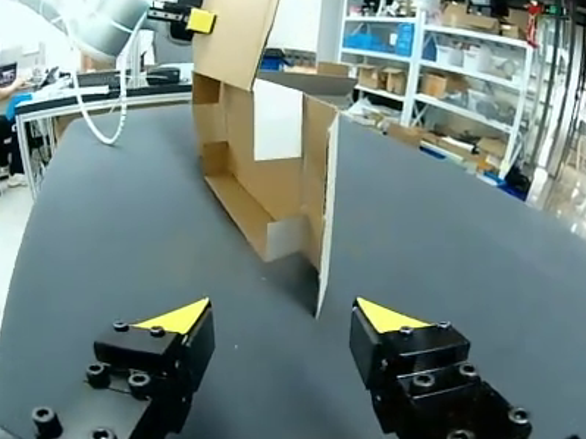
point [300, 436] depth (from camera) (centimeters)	13.0
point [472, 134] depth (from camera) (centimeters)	261.5
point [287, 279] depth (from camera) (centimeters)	24.0
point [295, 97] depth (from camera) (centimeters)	19.7
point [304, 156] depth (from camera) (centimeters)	22.3
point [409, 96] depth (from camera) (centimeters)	278.9
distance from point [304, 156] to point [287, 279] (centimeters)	9.6
